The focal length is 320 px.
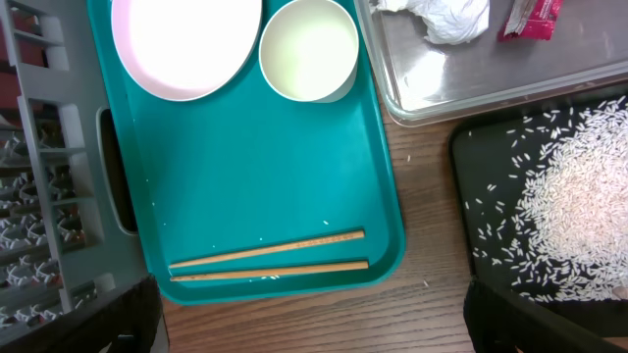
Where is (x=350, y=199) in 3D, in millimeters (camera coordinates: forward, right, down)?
(323, 40, 25)

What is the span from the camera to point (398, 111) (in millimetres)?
294

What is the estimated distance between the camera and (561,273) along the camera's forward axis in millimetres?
277

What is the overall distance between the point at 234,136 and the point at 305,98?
0.137 metres

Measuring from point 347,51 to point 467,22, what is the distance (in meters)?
0.102

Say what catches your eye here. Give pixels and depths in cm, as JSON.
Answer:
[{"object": "red wrapper", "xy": [531, 15], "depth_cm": 22.9}, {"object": "crumpled tissue", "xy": [444, 18], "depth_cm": 25.0}]

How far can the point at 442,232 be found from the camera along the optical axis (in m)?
0.305

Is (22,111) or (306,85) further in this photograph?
(22,111)

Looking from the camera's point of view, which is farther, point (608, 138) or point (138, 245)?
point (138, 245)

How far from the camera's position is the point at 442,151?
0.298m

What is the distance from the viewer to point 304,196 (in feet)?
1.103

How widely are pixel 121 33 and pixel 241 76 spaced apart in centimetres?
15.5

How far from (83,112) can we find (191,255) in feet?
0.660

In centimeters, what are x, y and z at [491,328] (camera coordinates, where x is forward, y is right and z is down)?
(8.2, 4.7, 4.0)

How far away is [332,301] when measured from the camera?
13.47 inches

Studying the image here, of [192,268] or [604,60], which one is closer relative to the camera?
[604,60]

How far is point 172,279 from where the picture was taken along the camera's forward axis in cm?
38.7

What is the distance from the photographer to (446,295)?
309 millimetres
